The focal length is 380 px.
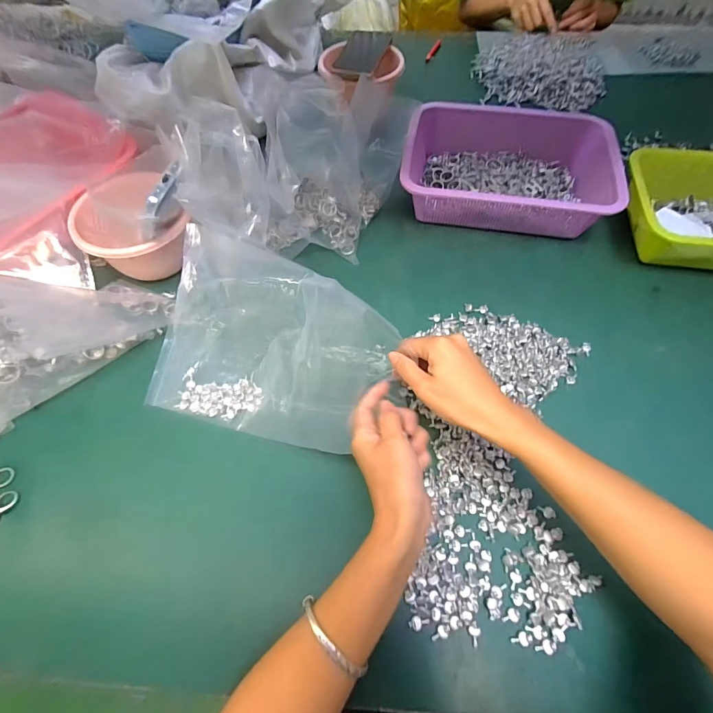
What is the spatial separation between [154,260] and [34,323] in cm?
15.3

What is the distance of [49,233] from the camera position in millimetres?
507

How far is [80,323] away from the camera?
46.6 centimetres

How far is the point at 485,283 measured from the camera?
0.55 metres

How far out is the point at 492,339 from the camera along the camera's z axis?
0.47m

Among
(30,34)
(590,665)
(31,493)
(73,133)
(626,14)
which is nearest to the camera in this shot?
(590,665)

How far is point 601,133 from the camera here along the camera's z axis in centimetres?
58.4

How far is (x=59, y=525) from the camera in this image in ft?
1.32

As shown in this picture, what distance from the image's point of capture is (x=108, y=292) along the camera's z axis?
1.695 ft

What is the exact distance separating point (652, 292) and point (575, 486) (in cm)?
41.2

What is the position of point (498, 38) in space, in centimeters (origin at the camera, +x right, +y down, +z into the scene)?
(33.6, -75.3, 91.0)

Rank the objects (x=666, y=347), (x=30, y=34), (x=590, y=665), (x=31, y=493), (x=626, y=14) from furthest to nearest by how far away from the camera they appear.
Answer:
1. (x=626, y=14)
2. (x=30, y=34)
3. (x=666, y=347)
4. (x=31, y=493)
5. (x=590, y=665)

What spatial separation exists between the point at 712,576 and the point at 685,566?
0.51 inches

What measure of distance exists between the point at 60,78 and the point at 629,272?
95.7cm

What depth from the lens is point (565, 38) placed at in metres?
0.91

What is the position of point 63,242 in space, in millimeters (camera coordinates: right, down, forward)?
(-393, -153, 516)

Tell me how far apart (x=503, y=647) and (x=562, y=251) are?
1.696ft

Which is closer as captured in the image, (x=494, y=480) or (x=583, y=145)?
(x=494, y=480)

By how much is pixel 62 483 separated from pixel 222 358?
21.3 centimetres

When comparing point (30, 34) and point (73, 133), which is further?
point (30, 34)

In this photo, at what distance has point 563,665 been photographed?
0.32m

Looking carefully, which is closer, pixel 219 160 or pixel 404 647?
pixel 404 647

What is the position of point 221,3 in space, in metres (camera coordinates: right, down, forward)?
(-0.213, -0.557, 0.608)
